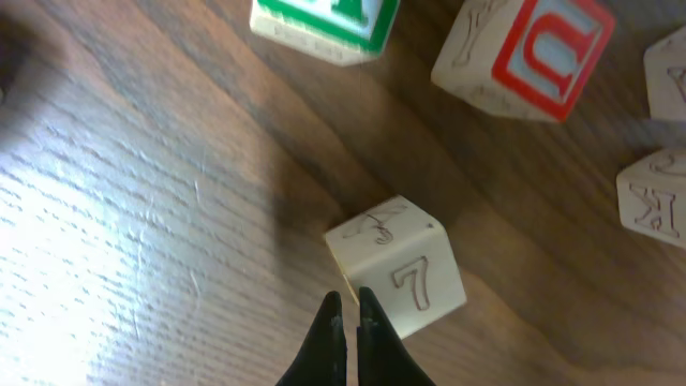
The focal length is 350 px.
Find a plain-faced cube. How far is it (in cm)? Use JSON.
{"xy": [391, 250], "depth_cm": 9.6}
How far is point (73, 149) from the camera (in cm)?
9.4
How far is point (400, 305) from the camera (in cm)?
10.0
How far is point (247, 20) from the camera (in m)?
0.10
